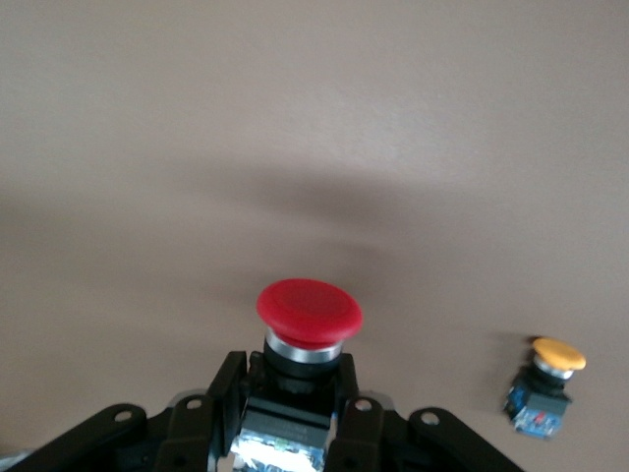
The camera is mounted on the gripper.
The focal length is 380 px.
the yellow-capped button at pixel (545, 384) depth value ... 32 centimeters
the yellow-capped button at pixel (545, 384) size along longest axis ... 8 centimeters
